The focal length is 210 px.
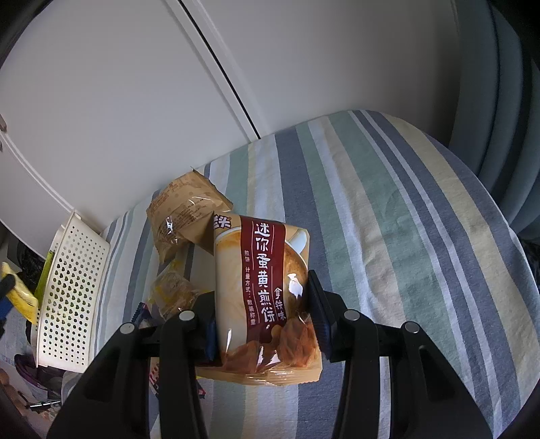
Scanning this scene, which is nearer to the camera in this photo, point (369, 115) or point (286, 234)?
point (286, 234)

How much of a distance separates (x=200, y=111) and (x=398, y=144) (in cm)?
26.1

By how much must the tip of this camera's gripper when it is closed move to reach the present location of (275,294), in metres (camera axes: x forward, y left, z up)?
(-0.036, -0.002, 0.003)

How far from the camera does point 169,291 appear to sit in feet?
0.566

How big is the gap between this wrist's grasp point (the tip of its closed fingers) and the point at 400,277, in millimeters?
98

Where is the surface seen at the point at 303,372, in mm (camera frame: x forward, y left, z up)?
(79, -17, -71)

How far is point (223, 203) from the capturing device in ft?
0.729

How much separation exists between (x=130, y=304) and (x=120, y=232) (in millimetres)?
173

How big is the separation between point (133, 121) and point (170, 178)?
0.122 metres

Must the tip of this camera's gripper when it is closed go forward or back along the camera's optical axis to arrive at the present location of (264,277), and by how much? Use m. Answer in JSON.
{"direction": "back", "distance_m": 0.035}

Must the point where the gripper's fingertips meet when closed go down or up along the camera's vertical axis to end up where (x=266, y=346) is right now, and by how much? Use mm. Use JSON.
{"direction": "down", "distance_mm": 18}

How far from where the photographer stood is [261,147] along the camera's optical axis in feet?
0.922

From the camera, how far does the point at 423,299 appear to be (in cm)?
11.3

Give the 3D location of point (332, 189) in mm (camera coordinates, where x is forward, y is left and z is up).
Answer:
(199, -63, 32)

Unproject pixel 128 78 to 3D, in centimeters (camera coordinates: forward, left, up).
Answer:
(18.1, 19.0, 19.3)

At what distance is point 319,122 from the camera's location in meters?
0.269

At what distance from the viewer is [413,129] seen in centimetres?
20.2

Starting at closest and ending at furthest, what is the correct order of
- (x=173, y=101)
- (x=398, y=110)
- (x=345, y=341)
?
(x=345, y=341)
(x=173, y=101)
(x=398, y=110)

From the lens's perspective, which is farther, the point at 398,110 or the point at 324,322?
the point at 398,110

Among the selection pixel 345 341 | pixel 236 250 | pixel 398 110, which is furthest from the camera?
pixel 398 110

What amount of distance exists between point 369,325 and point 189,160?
0.324m

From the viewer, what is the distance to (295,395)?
108 mm

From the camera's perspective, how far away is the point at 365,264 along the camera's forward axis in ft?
0.485

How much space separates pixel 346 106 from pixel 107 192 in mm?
451

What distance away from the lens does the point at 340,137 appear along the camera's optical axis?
23.7cm

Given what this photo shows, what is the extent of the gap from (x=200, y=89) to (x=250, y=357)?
289mm
